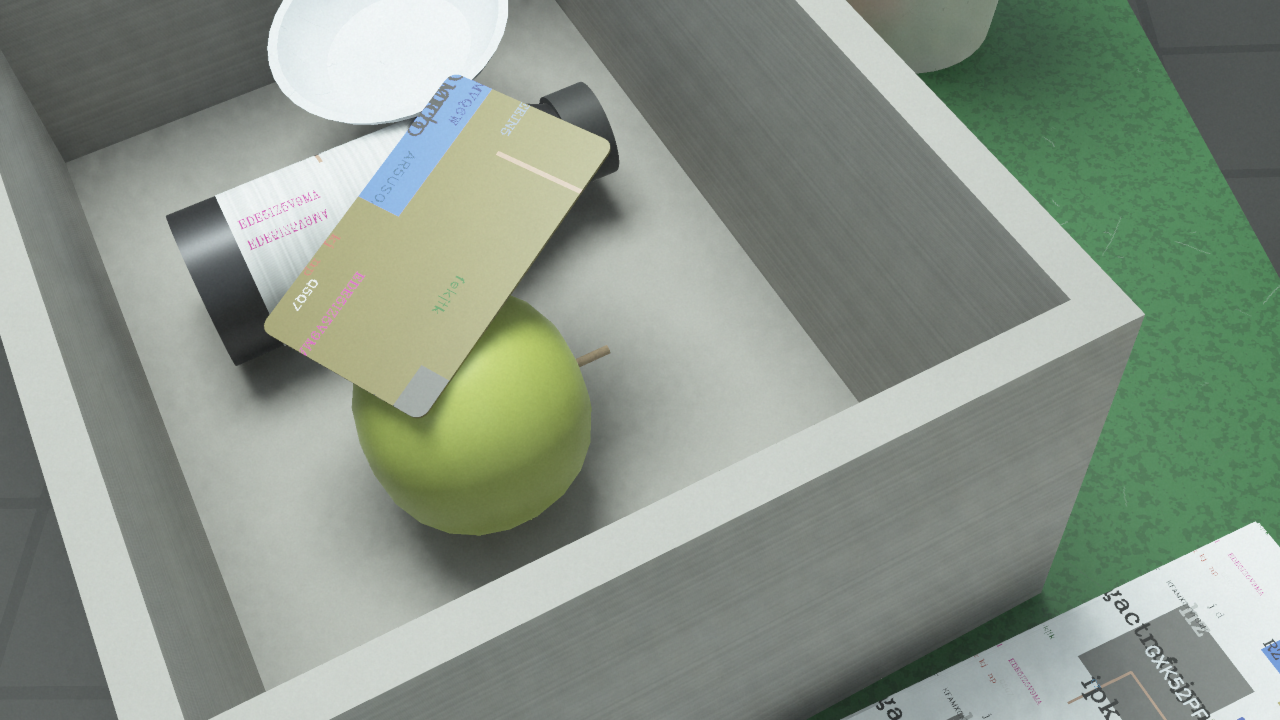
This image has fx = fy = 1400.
Let me know the depth of the bowl at (x=379, y=53). [centimetres] Reply in plain English.
Depth: 44.0 cm.
Let me know the depth of the card at (x=437, y=243). [centimetres] Reply in plain English.
Depth: 35.5 cm.
Let me know the depth of the surface at (x=16, y=149). [centimetres] Reply in plain English.
Depth: 36.3 cm.
Let me know the depth of the surface at (x=217, y=15). [centimetres] Reply in plain English.
Depth: 46.7 cm.
Let me know the depth of the surface at (x=500, y=122). [centimetres] Reply in plain English.
Depth: 36.6 cm.
Let me know the depth of the surface at (x=1032, y=399). [centimetres] Reply in plain English.
Depth: 27.5 cm.
Determine the distance from the bowl at (x=379, y=53) to the surface at (x=1032, y=399). [centimetres] Reply in plain English.
About 25.2 cm, straight-line.
Measure the card at (x=437, y=243) to the surface at (x=820, y=278), straight line. [centimetres] Reply in plain English.
approx 10.7 cm
